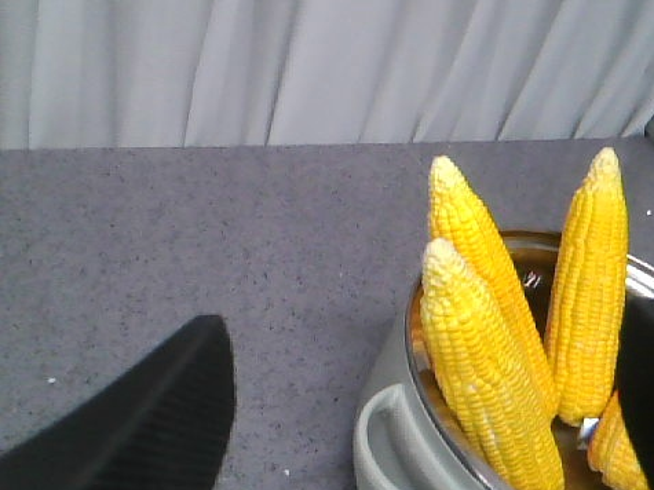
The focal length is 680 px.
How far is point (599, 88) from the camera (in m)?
0.926
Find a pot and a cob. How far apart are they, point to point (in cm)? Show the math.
Pot: at (426, 485), depth ≈ 33.2 cm
Cob: at (481, 370), depth ≈ 33.5 cm
Gap across the image ≈ 6.0 cm
Depth gap = 33.5 - 33.2 = 0.3 cm
Straight-line distance = √(gap across the image² + depth gap²) = √(6.0² + 0.3²) = 6.0 cm
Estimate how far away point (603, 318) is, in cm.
44.2
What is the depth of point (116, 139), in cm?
65.8
